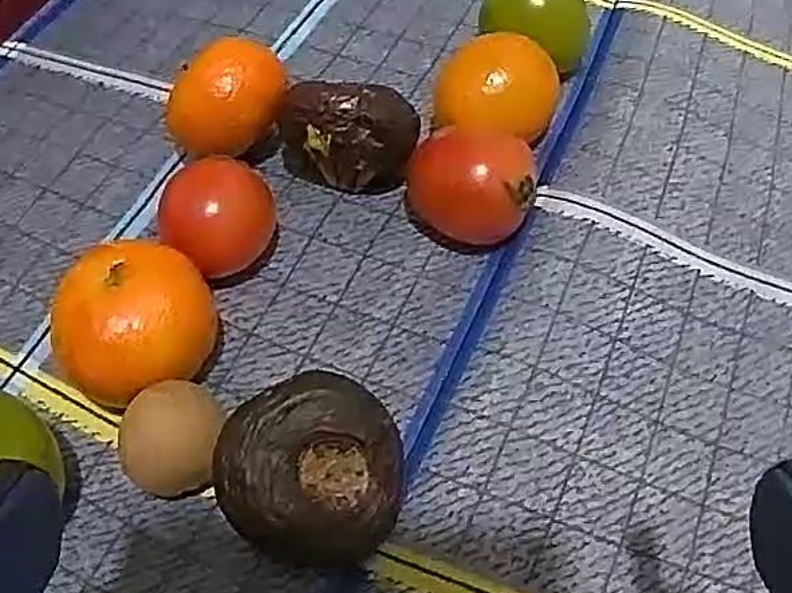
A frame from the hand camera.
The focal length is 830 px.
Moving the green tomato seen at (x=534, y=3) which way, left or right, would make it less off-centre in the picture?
left

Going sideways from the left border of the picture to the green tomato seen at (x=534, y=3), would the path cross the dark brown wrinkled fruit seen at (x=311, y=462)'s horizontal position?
yes

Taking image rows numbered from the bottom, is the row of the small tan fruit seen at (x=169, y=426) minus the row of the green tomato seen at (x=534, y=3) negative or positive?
negative

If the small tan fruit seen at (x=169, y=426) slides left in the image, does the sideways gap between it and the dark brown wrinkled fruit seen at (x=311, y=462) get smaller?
no

